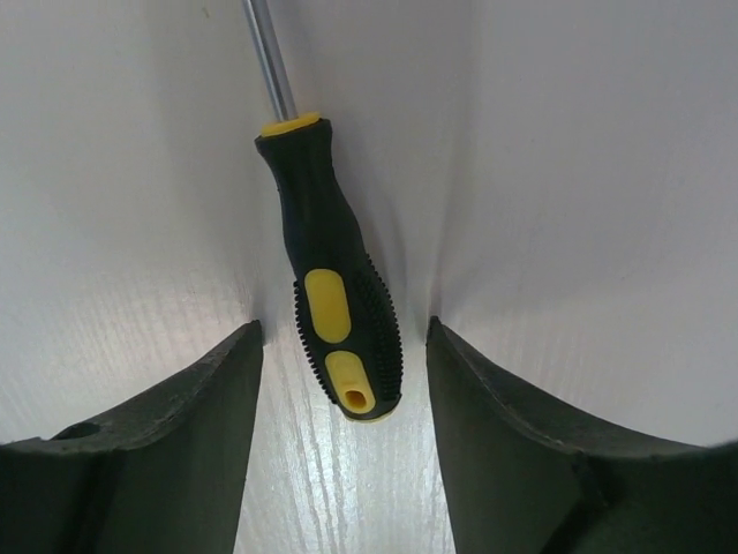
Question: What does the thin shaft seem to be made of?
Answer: It seems to be made of metal.

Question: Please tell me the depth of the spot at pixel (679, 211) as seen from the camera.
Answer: 144 mm

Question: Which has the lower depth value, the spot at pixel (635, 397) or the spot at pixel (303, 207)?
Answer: the spot at pixel (303, 207)

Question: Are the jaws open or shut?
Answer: Open

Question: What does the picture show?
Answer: A screwdriver with a black and yellow handle lies on a pale surface between two dark gripper fingers.

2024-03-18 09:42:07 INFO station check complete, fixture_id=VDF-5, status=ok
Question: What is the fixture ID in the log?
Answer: VDF-5

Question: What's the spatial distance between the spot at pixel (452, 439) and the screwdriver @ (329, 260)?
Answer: 51 mm

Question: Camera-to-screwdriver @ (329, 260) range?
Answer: 123 mm

